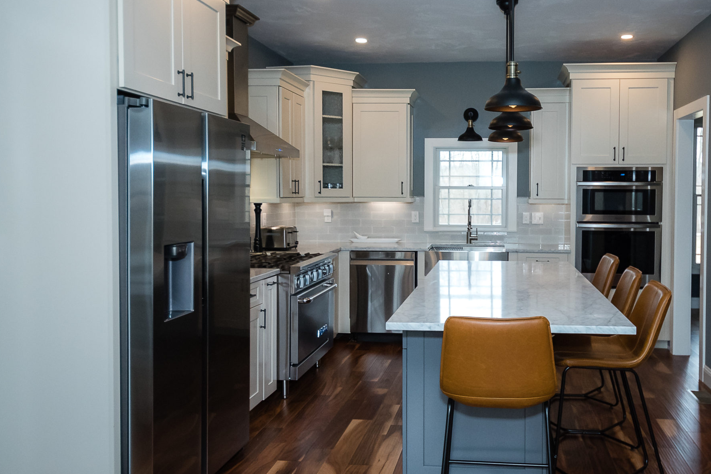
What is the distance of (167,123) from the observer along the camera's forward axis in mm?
2419

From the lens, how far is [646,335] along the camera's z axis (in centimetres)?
257

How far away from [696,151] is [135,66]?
7.60 m

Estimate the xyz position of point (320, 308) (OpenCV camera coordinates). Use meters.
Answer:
(-0.27, 0.57, 4.77)

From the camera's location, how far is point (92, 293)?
7.69 ft

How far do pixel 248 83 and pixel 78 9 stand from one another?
2364 mm

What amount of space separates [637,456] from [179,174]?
107 inches

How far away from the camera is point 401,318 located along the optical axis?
91.8 inches

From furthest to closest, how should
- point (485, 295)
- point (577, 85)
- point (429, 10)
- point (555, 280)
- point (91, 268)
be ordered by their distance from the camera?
1. point (577, 85)
2. point (429, 10)
3. point (555, 280)
4. point (485, 295)
5. point (91, 268)

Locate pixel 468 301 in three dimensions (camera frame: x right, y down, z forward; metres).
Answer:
(0.51, 0.29, 2.66)

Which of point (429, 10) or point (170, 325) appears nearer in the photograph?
point (170, 325)

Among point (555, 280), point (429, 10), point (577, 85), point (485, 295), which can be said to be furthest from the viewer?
point (577, 85)

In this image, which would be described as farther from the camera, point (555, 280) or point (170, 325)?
point (555, 280)

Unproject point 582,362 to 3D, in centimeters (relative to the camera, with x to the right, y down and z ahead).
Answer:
(98, 54, 253)

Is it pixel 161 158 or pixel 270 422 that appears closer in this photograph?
pixel 161 158

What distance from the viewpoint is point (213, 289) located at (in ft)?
9.25

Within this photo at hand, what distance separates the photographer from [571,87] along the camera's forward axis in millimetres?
5484

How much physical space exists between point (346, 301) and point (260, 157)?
63.9 inches

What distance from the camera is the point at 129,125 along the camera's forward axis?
234 centimetres

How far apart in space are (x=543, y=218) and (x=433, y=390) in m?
3.88

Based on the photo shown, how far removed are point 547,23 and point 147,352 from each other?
3.94 meters

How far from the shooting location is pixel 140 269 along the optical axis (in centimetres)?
237

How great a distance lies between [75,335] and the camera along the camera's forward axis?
236cm
